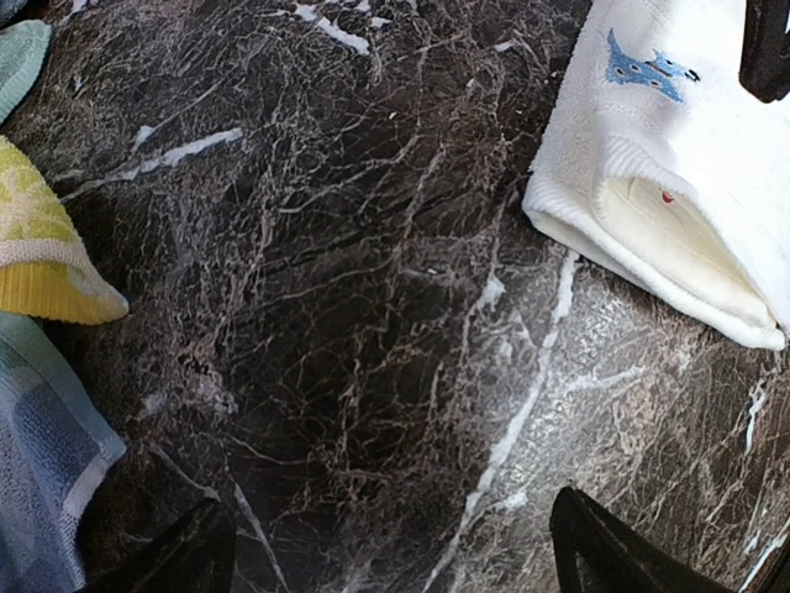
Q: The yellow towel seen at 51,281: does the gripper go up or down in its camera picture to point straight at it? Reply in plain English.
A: In the camera picture, the jaws need to travel toward the yellow towel seen at 51,281 by going up.
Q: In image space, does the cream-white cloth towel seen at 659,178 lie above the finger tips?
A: Yes.
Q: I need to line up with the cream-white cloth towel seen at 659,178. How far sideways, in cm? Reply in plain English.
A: Compared with the fingertips, the cream-white cloth towel seen at 659,178 sits off to the side by 7.1 cm right.
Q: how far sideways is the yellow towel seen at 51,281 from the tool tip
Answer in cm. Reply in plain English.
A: To line the gripper up with the yellow towel seen at 51,281, it needs to move 11.9 cm left.
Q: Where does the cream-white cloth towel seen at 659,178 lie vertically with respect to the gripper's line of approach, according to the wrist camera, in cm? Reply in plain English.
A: In the eye-in-hand camera, the up/down gap between the gripper's aim and the cream-white cloth towel seen at 659,178 is 7.8 cm up.
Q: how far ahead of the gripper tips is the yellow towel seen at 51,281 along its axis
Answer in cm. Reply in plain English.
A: In the pointing direction, the distance still to close between the jaws and the yellow towel seen at 51,281 is 4.6 cm.
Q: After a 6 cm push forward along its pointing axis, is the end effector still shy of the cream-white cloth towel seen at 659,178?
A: No
